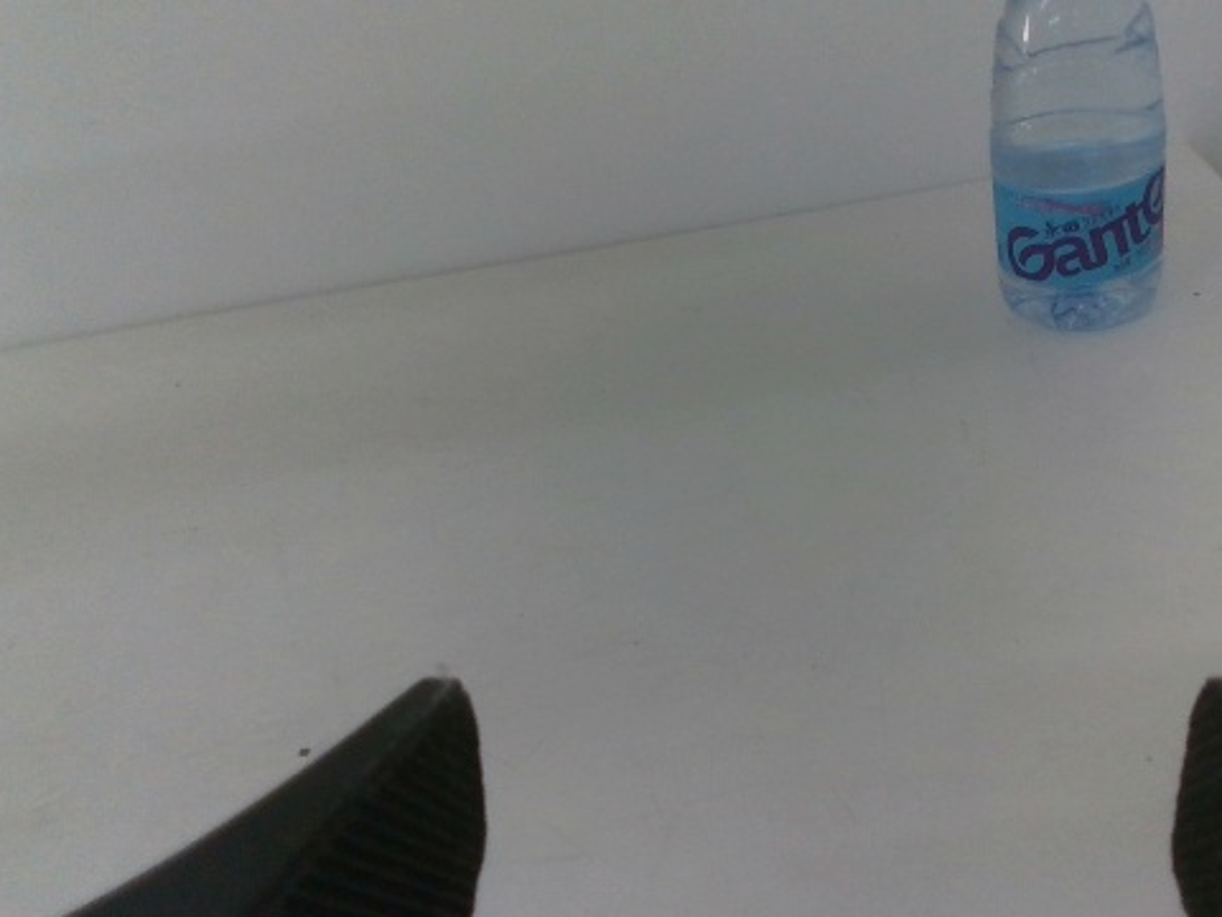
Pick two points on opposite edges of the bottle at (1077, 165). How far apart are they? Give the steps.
Physical size ≈ 6.3 cm
Endpoints: (991, 165), (1162, 165)
Apparent size = 1162 - 991 = 171 px
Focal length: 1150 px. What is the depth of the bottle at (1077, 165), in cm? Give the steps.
Distance from the camera = focal length · physical size / apparent size = 1150 · 6.3 / 171 = 42.4 cm
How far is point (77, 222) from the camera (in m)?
0.628
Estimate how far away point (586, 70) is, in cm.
58.5
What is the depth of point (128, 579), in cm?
43.3
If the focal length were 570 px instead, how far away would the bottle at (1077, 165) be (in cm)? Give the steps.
Distance from the camera = focal length · physical size / apparent size = 570 · 6.3 / 171 = 21.0 cm
